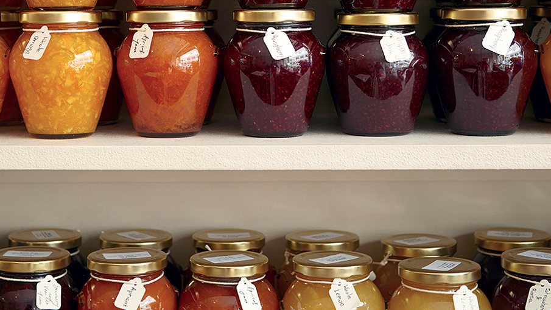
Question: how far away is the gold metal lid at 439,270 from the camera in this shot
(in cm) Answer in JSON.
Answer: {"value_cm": 76.2}

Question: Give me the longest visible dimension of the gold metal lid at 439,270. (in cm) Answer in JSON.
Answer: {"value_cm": 6.6}

